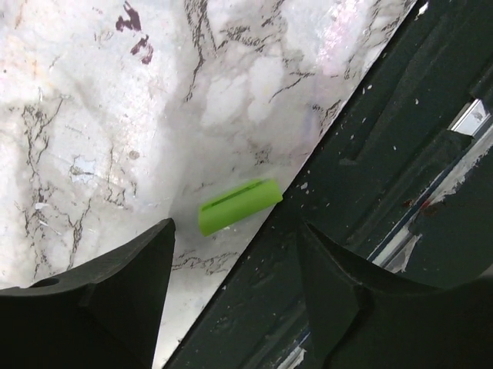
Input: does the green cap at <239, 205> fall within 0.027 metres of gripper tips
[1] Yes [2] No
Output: [1]
